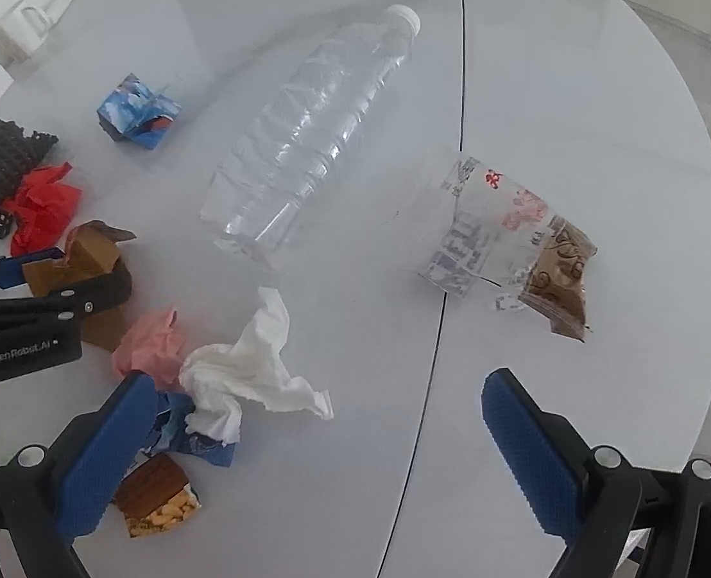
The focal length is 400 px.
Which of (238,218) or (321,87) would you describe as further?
(321,87)

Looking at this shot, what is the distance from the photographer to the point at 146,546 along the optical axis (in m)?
0.174

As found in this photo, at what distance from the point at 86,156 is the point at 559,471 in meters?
0.393

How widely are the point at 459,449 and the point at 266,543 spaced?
0.363 feet

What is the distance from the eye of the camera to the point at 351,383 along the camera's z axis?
0.200 meters

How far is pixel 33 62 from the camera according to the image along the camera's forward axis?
405mm

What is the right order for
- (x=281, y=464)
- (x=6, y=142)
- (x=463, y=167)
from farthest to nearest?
(x=6, y=142) → (x=281, y=464) → (x=463, y=167)

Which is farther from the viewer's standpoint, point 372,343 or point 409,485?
point 372,343

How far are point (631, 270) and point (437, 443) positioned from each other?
156mm

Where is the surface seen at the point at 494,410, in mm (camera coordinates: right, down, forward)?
(40, 35, 106)

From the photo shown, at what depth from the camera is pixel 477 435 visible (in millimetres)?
184

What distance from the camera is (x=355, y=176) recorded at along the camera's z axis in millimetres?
243

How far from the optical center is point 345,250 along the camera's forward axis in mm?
226

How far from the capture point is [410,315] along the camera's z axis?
20.9 cm

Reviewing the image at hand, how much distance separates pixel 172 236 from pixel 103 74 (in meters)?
0.279

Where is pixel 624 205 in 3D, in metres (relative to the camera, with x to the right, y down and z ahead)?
(0.182, -0.051, 0.217)

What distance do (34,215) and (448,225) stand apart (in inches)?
11.88

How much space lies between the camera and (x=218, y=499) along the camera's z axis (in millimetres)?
184

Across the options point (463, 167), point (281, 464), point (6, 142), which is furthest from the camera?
point (6, 142)

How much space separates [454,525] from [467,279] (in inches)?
5.06

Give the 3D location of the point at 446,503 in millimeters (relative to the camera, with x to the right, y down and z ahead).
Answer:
(47, 107, 174)

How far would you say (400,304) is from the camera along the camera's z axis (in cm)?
21.2

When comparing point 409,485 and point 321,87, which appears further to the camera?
point 321,87
